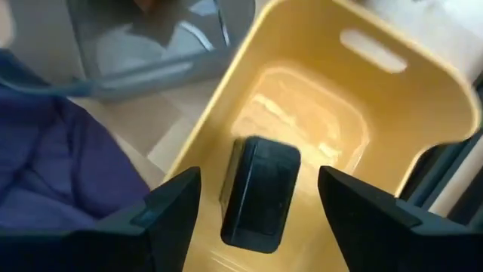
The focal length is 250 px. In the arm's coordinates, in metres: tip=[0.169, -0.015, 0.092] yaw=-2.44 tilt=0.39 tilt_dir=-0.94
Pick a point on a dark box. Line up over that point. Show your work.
Dark box: at (259, 192)
Where the gripper would land: (261, 172)
Gap right in the image ≈ -0.001 m
Gap up in the image ≈ -0.010 m
Image right, in the arm's axes = (cos(yaw), sin(yaw)) = (cos(-2.44), sin(-2.44)) = (-0.764, -0.645)
Image up, in the arm's axes = (-sin(yaw), cos(yaw)) = (0.645, -0.764)
Move = gap right × image right + gap up × image up = -0.001 × (-0.764, -0.645) + (-0.010) × (0.645, -0.764) = (-0.006, 0.008) m
Goal = tip + move = (0.169, -0.015) + (-0.006, 0.008) = (0.163, -0.007) m
Distance to move = √((-0.006)² + 0.008²) = 0.010 m
Lined up before moving (within 0.02 m)? 0.010 < 0.02, so yes
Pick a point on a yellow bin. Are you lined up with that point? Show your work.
Yellow bin: at (331, 98)
Where the gripper would land: (261, 172)
Gap right in the image ≈ 0.072 m
Gap up in the image ≈ 0.054 m
Image right, in the arm's axes = (cos(yaw), sin(yaw)) = (cos(-2.44), sin(-2.44)) = (-0.764, -0.645)
Image up, in the arm's axes = (-sin(yaw), cos(yaw)) = (0.645, -0.764)
Move = gap right × image right + gap up × image up = 0.072 × (-0.764, -0.645) + 0.054 × (0.645, -0.764) = (-0.020, -0.088) m
Goal = tip + move = (0.169, -0.015) + (-0.020, -0.088) = (0.149, -0.103) m
Distance to move = √((-0.020)² + (-0.088)²) = 0.090 m
Lined up (within 0.02 m)? 0.090 ≥ 0.02, so no
